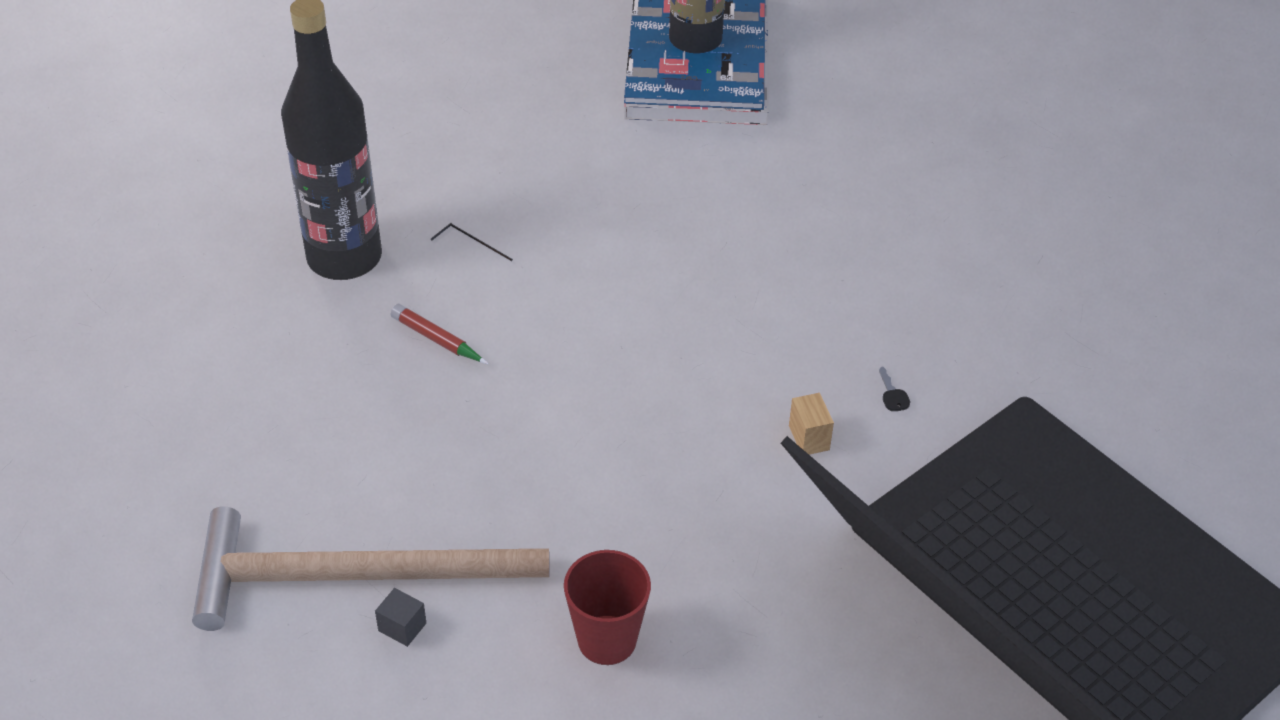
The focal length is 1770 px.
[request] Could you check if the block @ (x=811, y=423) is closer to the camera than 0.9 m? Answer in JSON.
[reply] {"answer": false}
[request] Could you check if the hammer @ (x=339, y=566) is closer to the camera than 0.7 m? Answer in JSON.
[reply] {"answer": false}
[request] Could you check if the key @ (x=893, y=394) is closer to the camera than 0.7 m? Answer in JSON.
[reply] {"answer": false}
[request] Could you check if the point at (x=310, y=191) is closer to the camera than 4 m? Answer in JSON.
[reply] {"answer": true}
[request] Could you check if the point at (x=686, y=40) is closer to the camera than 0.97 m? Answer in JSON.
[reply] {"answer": false}
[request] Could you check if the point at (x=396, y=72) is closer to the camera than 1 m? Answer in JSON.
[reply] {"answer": false}
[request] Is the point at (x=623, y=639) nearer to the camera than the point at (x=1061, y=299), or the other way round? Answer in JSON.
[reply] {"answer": "point at (x=623, y=639)"}
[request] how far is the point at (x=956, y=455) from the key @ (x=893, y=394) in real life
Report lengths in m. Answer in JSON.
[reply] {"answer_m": 0.09}
